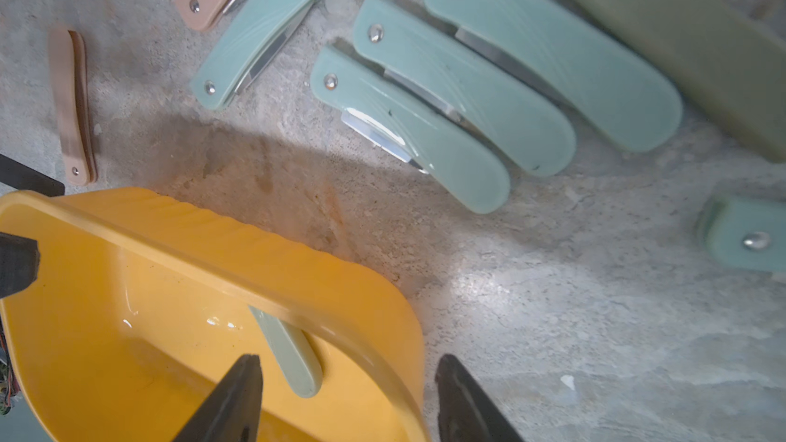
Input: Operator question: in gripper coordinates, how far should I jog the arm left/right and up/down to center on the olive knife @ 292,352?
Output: 3.2 centimeters to the left, then 7.2 centimeters down
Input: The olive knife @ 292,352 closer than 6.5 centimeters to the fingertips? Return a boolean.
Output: False
